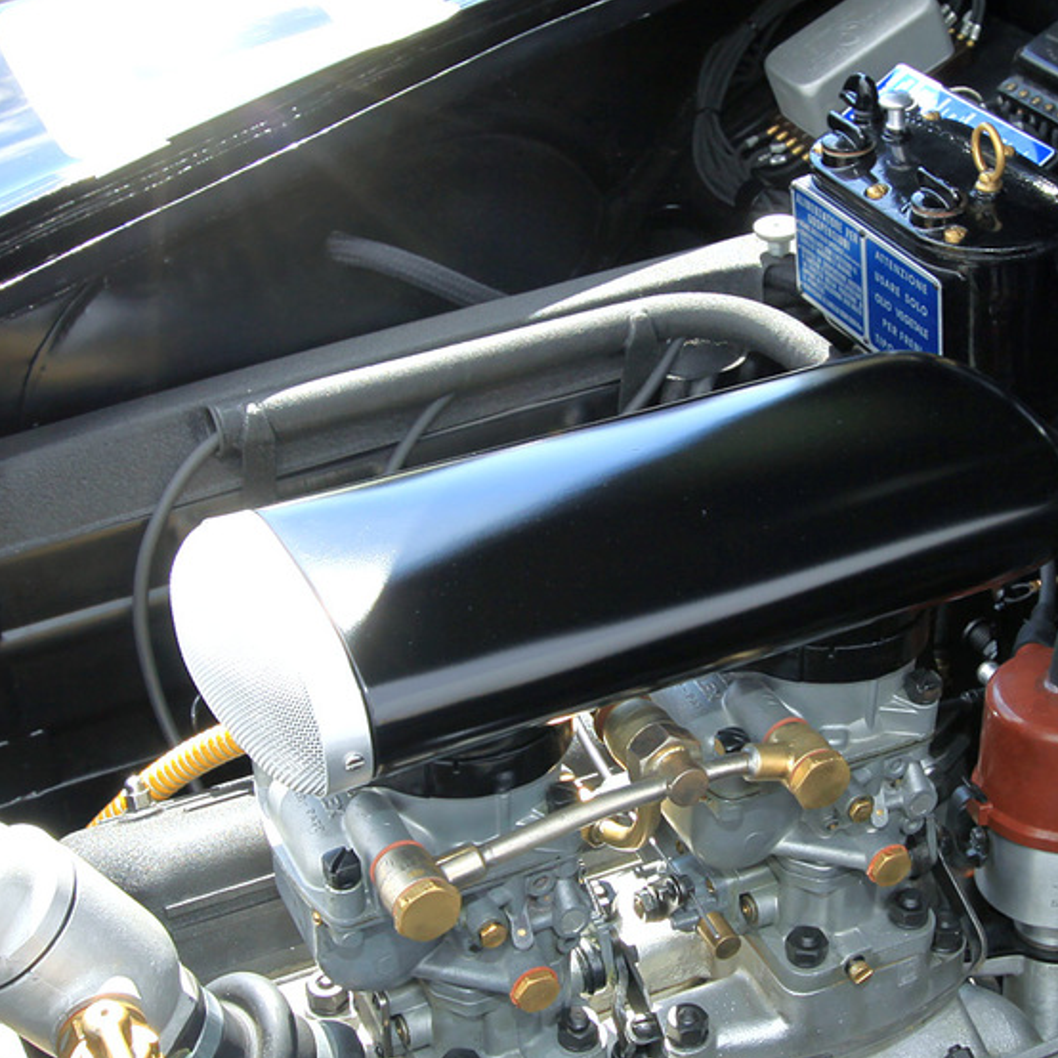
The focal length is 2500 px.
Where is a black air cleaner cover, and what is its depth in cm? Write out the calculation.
Location: (610, 558)
Edge pixels: (195, 663), (1049, 444)
Size in the image = sqrt((1049 - 195)^2 + (663 - 444)^2) = 882 px
Physical size ≈ 35.9 cm
Distance = focal length * physical size / size in the image = 2500 * 35.9 / 882 = 101.8 cm
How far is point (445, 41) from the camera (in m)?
1.405
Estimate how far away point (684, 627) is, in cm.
101.1
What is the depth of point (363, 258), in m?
1.407
